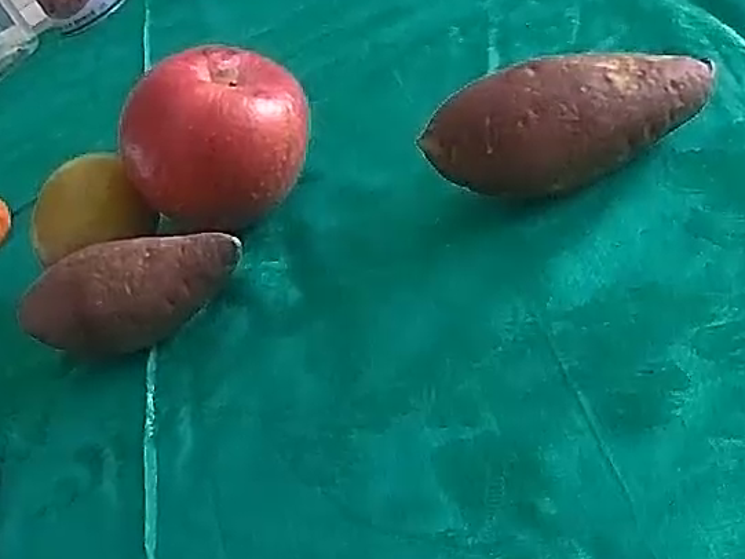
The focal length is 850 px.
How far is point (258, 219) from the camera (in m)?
0.301
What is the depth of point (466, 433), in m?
0.209
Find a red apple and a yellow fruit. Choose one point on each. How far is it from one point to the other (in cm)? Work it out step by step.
Red apple: pixel (218, 120), depth ≈ 27.4 cm
Yellow fruit: pixel (87, 201), depth ≈ 30.1 cm
Difference across the image ≈ 5.6 cm
Depth difference = 30.1 - 27.4 = 2.7 cm
Distance = √(difference across the image² + depth difference²) = √(5.6² + 2.7²) = 6.2 cm
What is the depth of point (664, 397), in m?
0.189
